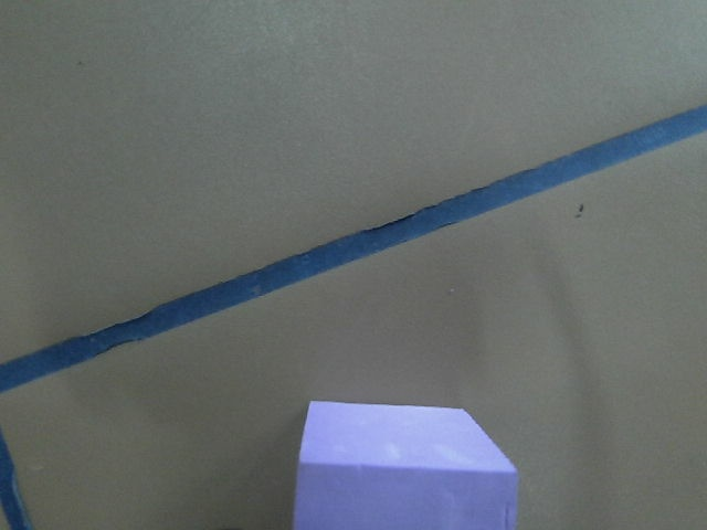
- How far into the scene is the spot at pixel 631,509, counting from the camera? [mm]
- 202 mm
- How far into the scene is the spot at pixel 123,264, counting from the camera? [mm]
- 194 mm
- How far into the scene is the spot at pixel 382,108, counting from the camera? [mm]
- 198 mm
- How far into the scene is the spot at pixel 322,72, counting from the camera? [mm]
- 197 mm
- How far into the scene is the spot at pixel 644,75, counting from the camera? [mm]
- 202 mm
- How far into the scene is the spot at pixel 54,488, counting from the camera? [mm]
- 193 mm
